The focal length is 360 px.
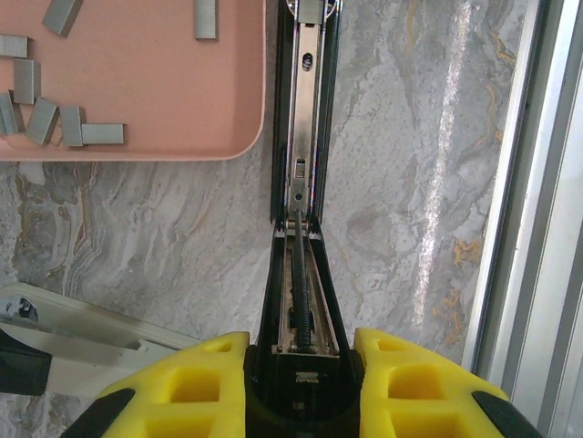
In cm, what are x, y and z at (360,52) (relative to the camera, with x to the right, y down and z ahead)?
(3.8, -9.9, 21.1)

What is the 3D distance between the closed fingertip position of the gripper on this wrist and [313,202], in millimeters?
109

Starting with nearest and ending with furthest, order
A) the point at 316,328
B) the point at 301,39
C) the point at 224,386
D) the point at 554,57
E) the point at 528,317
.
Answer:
the point at 224,386 → the point at 316,328 → the point at 301,39 → the point at 554,57 → the point at 528,317

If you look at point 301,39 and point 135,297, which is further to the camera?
point 135,297

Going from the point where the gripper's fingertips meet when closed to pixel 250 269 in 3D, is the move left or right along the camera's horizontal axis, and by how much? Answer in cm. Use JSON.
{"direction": "left", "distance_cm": 3.1}

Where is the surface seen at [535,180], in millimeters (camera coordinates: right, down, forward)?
(149, -24, 220)

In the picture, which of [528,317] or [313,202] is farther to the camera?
[528,317]

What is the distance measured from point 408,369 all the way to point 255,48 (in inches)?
7.78

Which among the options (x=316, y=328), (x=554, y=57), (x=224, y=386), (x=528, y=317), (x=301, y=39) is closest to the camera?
(x=224, y=386)

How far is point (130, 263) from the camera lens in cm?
23.4

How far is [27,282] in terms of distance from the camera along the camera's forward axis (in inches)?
9.39

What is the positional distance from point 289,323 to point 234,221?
0.480 feet

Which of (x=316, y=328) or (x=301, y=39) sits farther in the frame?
(x=301, y=39)

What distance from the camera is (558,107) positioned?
0.699ft

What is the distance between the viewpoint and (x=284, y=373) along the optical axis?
0.232 ft

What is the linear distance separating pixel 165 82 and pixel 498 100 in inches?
7.93

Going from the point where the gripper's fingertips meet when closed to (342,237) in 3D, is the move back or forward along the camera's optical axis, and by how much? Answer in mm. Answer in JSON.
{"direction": "forward", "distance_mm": 135}

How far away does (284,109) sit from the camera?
0.616 ft

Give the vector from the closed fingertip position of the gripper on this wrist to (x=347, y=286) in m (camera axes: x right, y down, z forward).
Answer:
(0.032, 0.009, 0.139)

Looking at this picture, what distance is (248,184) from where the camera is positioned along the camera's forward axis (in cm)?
22.4

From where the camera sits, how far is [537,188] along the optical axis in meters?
0.220

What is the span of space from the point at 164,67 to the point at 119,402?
203mm

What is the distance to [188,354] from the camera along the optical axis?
0.246ft

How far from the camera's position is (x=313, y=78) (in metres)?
0.182

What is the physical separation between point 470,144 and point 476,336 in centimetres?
12.6

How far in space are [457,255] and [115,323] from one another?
0.748 ft

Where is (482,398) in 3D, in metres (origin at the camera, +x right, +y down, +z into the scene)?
(0.032, 0.030, 0.060)
